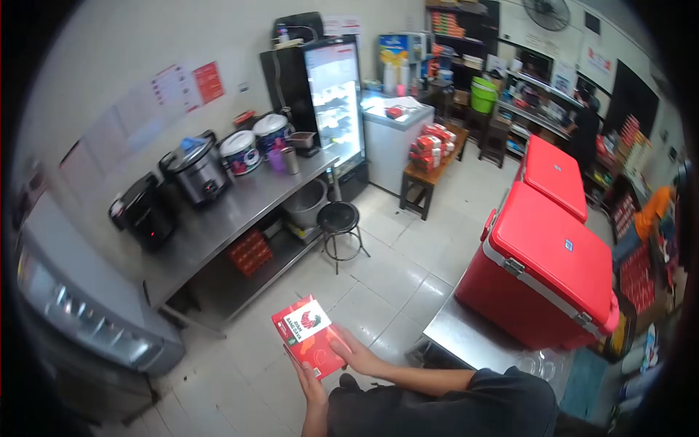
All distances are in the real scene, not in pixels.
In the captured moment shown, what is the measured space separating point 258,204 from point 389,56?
1965mm

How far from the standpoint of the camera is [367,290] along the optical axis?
1585mm

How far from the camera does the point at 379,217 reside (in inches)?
78.73

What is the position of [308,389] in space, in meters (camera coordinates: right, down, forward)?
(-0.090, 0.360, 0.354)

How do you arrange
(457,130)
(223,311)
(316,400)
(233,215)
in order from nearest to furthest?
(316,400), (233,215), (223,311), (457,130)

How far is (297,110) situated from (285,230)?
37.36 inches

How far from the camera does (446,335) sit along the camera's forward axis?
673 millimetres

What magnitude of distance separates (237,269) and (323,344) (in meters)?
1.396

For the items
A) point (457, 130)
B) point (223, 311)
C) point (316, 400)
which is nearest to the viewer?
point (316, 400)

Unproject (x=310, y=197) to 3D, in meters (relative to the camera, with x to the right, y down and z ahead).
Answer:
(-0.332, -0.142, 1.741)

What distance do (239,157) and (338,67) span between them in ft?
2.932

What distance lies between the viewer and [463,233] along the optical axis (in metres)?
1.807

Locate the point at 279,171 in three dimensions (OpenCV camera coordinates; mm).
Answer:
(-482, -293, 1408)

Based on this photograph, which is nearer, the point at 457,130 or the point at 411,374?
the point at 411,374

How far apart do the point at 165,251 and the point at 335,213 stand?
3.715ft

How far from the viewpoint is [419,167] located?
1.724m

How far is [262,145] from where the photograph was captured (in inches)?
54.37

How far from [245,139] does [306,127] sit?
1.552ft

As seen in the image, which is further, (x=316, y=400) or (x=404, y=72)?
(x=404, y=72)

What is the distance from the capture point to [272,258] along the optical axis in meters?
1.703

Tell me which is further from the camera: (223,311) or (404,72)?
(404,72)

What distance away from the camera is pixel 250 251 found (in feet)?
4.799

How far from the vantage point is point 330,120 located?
1677mm
